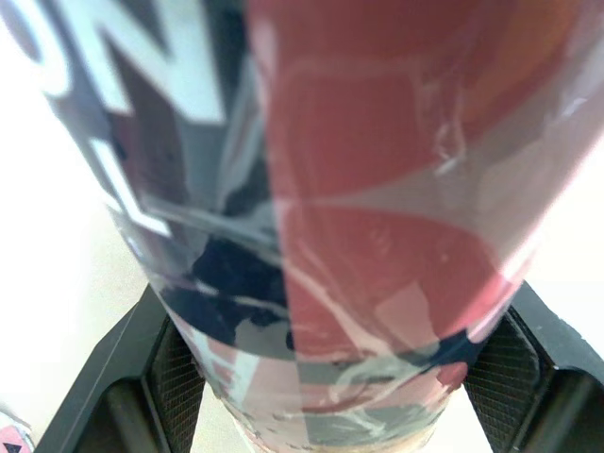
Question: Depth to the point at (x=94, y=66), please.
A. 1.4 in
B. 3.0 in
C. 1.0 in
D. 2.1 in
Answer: A

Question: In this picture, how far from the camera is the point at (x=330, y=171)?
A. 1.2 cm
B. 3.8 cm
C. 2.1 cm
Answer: B

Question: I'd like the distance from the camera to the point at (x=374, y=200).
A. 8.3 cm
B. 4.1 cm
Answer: B

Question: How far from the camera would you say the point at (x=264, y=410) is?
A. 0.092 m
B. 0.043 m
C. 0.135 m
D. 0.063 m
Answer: D

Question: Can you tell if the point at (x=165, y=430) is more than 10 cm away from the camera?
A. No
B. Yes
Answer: A

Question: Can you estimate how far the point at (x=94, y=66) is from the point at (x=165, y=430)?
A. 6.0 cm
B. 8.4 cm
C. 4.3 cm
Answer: A

